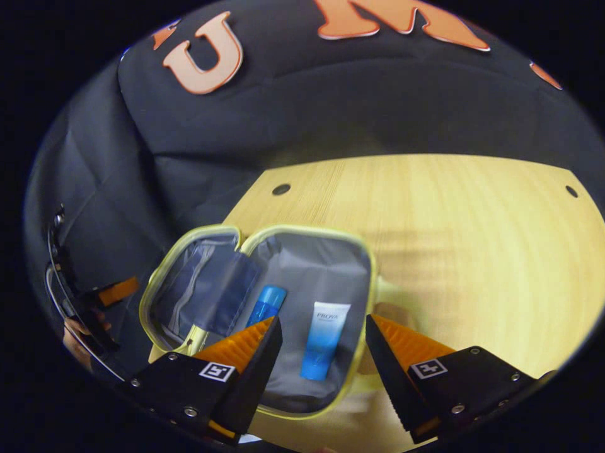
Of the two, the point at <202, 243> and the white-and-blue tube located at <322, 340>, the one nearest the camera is the white-and-blue tube located at <322, 340>.
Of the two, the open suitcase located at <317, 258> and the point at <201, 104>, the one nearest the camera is the open suitcase located at <317, 258>.
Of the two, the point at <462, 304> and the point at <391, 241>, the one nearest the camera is the point at <462, 304>.
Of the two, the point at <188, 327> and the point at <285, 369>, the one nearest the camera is the point at <285, 369>.
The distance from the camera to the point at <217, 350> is 8.7 cm.
